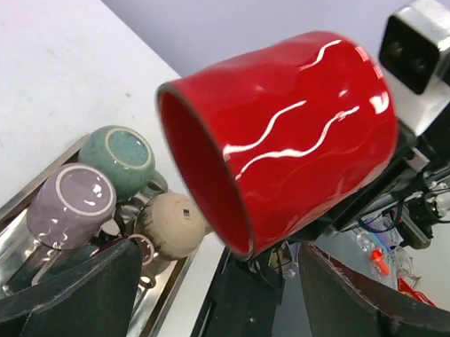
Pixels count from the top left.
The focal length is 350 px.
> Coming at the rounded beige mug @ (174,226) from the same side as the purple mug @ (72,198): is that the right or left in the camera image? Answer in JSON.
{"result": "left"}
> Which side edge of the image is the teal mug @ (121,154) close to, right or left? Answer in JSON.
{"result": "left"}
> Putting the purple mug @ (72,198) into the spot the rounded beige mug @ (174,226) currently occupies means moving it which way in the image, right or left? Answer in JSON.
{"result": "right"}
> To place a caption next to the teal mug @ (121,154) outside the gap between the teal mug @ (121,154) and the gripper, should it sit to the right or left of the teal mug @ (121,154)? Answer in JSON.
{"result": "left"}
